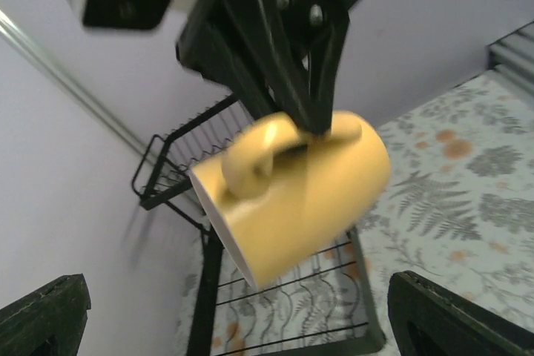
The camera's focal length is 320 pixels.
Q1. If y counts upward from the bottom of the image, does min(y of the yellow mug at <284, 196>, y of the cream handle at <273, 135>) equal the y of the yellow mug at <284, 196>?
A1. yes

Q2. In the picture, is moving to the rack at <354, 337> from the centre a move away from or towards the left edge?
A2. away from

